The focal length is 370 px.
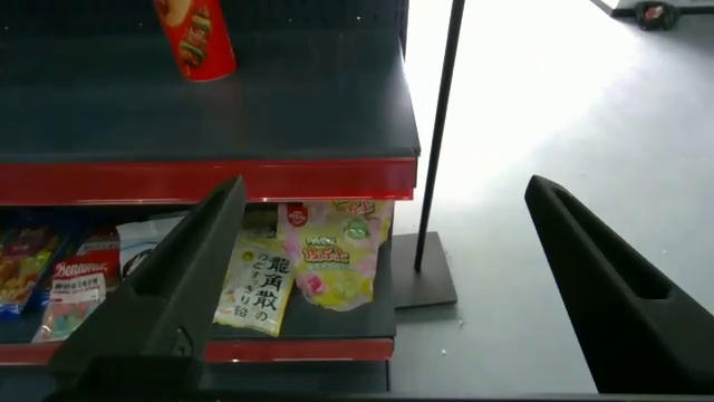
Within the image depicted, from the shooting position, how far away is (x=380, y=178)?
0.338 m

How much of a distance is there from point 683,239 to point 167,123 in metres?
1.708

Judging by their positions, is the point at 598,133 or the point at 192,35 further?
the point at 598,133

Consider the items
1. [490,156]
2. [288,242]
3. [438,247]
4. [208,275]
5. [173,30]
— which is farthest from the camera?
[490,156]

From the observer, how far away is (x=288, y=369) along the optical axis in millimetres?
994

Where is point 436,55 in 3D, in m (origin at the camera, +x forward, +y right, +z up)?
(2.271, 0.487, 0.906)

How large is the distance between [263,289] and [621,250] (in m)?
0.667

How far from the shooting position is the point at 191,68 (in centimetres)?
42.5

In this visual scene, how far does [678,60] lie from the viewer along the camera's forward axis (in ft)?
7.033

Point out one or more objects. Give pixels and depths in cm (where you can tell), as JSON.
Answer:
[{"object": "red can", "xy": [200, 32], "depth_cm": 39.8}, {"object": "thin pole", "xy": [434, 145]}]

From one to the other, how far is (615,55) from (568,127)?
2.772 feet

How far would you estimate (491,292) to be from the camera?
1.263 m

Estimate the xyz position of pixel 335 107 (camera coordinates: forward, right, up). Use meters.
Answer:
(0.391, -0.024, 0.100)

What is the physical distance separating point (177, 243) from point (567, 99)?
7.410 feet

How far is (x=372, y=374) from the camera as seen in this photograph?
98.3cm

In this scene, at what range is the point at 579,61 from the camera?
218.0 cm

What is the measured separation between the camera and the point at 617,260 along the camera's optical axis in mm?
88

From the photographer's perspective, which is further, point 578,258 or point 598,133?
point 598,133
